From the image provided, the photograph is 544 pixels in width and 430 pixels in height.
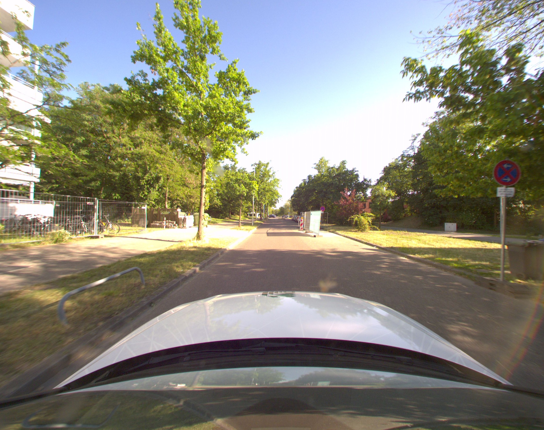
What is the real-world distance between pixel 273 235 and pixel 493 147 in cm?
1266

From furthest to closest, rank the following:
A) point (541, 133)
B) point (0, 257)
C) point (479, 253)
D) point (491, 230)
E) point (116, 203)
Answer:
point (491, 230)
point (116, 203)
point (479, 253)
point (0, 257)
point (541, 133)

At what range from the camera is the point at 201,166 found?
1131 cm

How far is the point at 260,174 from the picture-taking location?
1317 inches

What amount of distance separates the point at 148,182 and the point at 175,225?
6049 millimetres

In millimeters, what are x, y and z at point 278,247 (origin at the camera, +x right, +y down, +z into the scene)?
(133, 1617, 9947)

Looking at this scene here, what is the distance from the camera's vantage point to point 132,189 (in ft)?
67.2

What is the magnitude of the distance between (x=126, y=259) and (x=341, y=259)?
7.08 m

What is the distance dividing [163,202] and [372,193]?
77.9 ft

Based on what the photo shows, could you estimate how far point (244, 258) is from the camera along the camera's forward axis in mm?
7408

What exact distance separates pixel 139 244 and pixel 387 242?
42.6ft

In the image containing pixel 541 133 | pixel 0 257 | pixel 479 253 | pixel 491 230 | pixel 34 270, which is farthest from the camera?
pixel 491 230

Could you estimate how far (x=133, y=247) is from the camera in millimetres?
8401

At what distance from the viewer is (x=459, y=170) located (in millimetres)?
6910

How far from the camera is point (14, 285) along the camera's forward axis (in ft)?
13.0

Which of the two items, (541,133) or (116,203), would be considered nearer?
(541,133)

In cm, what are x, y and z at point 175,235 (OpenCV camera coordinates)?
(-638, 139, 1302)

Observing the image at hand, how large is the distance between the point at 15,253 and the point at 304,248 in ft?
32.5

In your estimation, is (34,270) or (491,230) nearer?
(34,270)

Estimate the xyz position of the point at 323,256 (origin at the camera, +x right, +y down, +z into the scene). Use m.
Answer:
(1.81, 1.59, 7.70)

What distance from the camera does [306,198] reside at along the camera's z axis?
149ft

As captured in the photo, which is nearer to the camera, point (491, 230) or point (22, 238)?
point (22, 238)

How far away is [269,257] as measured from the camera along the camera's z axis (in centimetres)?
757
